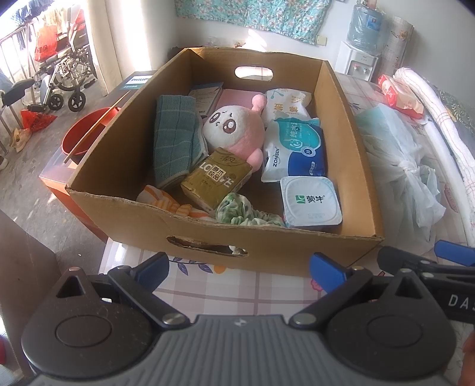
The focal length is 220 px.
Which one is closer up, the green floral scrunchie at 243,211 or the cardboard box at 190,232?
the cardboard box
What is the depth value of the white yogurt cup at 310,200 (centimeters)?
approximately 23.1 centimeters
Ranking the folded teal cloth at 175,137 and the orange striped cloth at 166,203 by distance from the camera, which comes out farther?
the folded teal cloth
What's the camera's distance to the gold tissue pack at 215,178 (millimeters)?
approximately 260 millimeters
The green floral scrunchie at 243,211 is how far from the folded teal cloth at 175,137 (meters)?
approximately 0.164 meters
